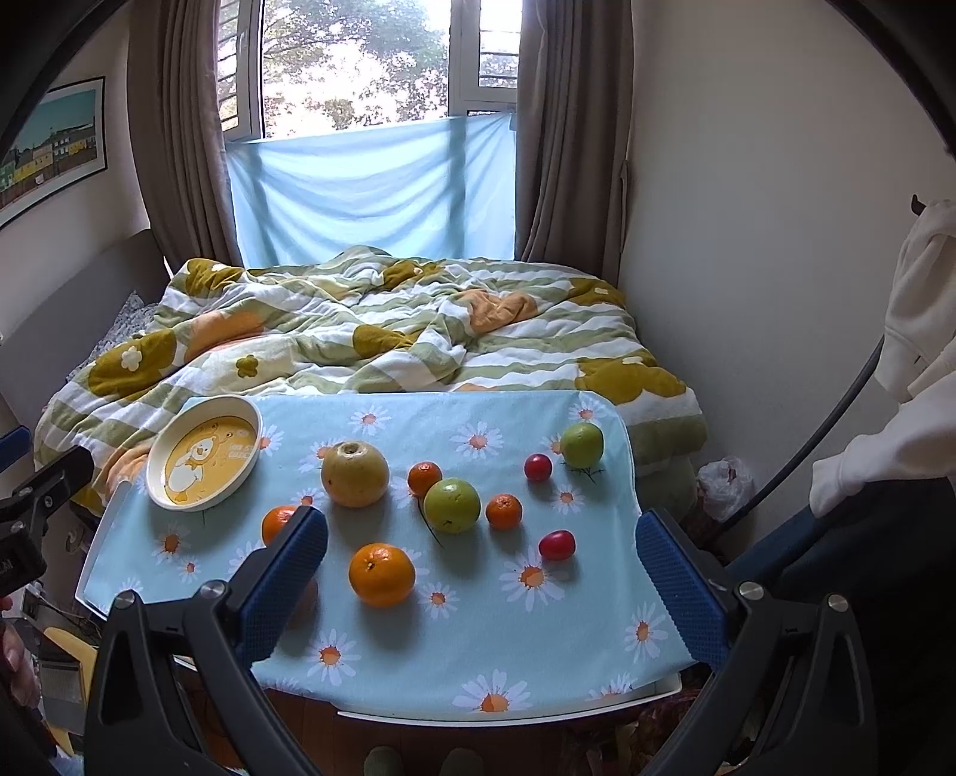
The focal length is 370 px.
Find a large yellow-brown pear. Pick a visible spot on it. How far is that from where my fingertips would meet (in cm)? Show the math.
Where the fingertips would meet: at (481, 509), depth ≈ 12.9 cm
Large yellow-brown pear: at (354, 475), depth ≈ 34.1 cm
Ahead = object depth - fingertip depth = 34.1 - 12.9 = 21.2 cm
Right of the fingertips ≈ -12.2 cm
Down from the fingertips ≈ 2.9 cm
Distance = √(ahead² + right² + down²) = √(21.2² + (-12.2)² + 2.9²) = 24.6 cm
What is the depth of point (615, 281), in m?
1.393
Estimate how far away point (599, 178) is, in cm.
118.7
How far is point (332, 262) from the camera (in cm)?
127.4
